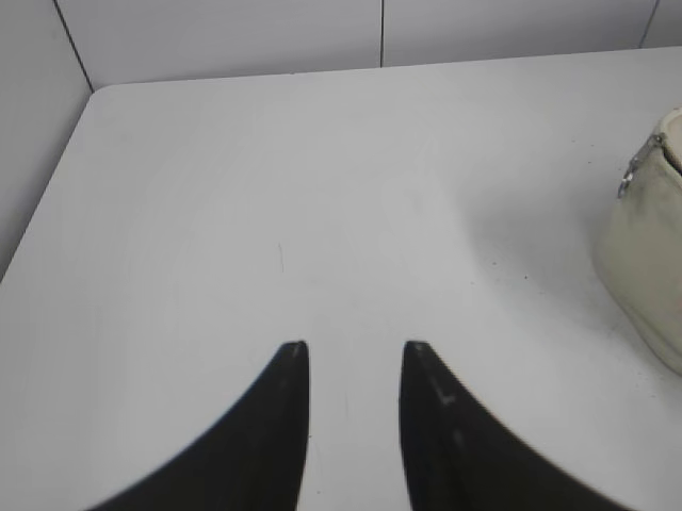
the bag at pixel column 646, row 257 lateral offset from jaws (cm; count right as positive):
+21.3
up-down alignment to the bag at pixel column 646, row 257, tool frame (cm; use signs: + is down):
+7.5
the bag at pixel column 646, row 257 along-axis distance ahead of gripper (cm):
24.6
